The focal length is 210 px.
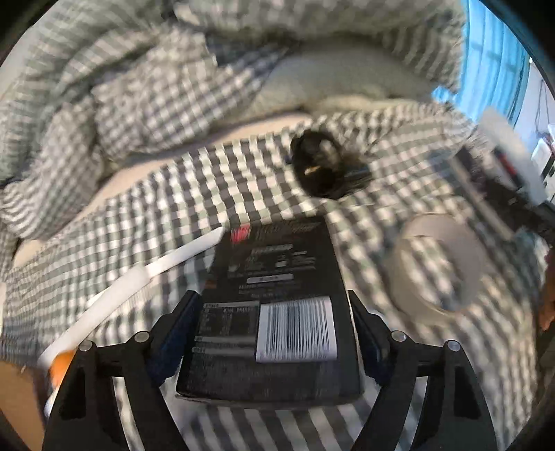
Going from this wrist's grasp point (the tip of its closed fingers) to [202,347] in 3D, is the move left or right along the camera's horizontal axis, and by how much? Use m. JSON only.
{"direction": "left", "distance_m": 0.029}

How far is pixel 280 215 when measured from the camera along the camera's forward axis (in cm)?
17.9

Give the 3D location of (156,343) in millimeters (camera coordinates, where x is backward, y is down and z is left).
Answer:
(-66, 41, 44)

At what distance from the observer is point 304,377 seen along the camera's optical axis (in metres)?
0.063

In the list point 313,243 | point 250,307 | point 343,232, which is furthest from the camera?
point 343,232

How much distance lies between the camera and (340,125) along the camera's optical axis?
202 mm

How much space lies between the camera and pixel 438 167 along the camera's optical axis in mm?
181

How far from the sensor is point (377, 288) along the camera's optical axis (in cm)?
13.3

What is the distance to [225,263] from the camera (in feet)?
0.404

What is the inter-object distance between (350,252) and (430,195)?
0.115 m

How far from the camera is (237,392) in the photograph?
0.204 ft

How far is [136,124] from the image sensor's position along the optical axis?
19.1 cm

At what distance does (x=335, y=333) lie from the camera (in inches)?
2.96

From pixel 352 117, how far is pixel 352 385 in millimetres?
245

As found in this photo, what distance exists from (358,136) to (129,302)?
28.0 cm

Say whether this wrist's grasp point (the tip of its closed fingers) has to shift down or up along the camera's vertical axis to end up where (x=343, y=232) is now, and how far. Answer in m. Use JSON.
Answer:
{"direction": "up", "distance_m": 0.039}

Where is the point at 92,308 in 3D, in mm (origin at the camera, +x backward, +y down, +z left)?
(-142, 68, 169)

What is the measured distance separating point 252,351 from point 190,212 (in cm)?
15.1

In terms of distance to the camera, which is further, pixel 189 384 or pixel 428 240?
pixel 428 240

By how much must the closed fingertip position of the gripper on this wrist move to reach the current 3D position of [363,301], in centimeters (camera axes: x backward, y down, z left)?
(0.0, 0.9, -6.3)

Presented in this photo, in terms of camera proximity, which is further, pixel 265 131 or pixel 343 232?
pixel 265 131

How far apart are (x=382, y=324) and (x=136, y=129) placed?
0.292m

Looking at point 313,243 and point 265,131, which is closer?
point 313,243

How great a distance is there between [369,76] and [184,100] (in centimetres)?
23.0

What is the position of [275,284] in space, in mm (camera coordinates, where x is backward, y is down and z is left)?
(-103, 23, -3)

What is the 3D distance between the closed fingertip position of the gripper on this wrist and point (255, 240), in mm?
34

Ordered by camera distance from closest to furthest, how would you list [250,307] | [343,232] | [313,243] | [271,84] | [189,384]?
[189,384]
[250,307]
[313,243]
[343,232]
[271,84]
